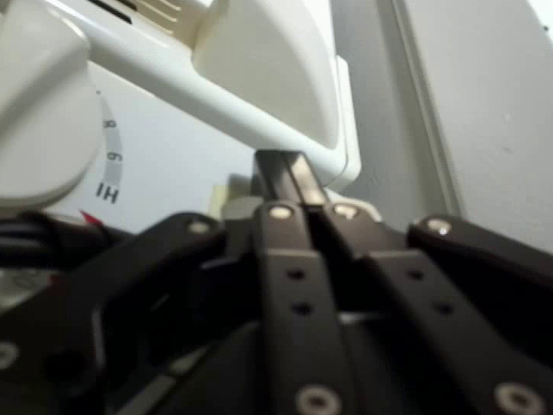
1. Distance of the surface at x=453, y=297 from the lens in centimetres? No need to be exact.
9
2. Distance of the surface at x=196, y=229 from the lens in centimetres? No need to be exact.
12
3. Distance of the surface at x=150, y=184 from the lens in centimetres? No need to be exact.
16
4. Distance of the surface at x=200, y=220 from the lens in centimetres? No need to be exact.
12
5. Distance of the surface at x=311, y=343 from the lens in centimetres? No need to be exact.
8
